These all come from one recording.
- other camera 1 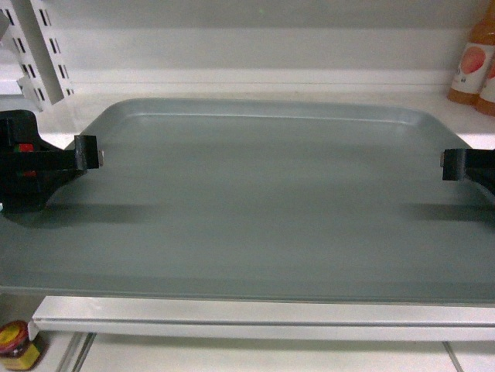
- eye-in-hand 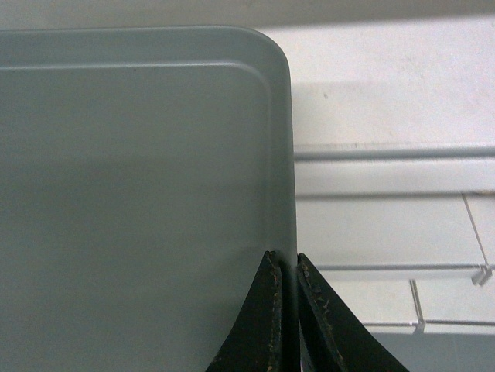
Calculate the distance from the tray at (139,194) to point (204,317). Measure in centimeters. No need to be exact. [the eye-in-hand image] 6 centimeters.
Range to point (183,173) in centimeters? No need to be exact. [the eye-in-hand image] 13 centimeters.
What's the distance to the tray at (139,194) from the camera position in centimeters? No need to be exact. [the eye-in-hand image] 12 centimeters.
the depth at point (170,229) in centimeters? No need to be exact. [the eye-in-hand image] 12 centimeters.
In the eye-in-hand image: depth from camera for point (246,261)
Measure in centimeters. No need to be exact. 11 centimeters.
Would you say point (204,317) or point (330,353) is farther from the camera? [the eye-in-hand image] Point (204,317).
